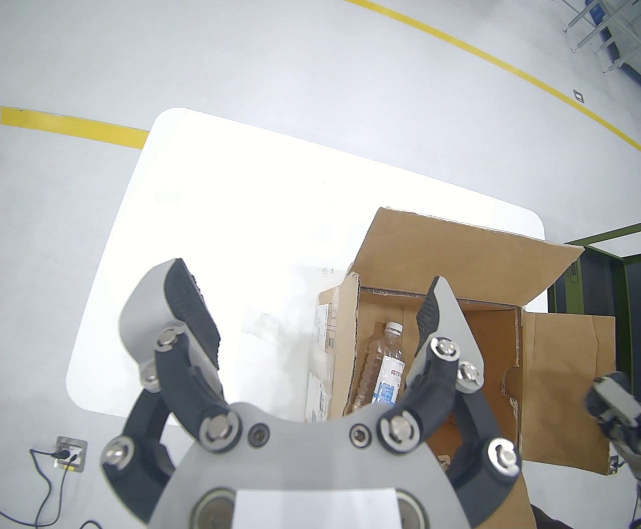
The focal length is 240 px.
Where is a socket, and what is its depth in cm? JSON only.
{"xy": [76, 447], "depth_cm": 80.0}
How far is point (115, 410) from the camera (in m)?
0.372
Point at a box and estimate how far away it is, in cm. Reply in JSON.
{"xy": [542, 360], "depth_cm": 34.4}
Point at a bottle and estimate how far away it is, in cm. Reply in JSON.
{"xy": [379, 384], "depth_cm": 39.9}
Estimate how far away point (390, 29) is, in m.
1.540
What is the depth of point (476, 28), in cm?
177.3
